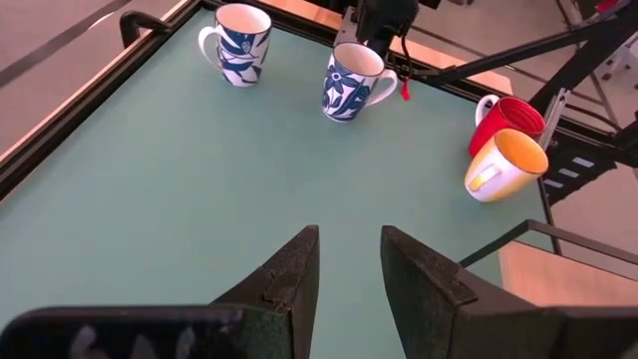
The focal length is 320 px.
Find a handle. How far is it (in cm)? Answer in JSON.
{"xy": [490, 99], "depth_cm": 58.8}
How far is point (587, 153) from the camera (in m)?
0.722
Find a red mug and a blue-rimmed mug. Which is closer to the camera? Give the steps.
Red mug: pixel (510, 114), depth: about 56.4 cm
Blue-rimmed mug: pixel (242, 21), depth: about 50.7 cm
Compare the depths: 50.7 < 56.4
Answer: blue-rimmed mug
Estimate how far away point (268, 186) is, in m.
0.454
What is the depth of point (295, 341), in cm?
6.0
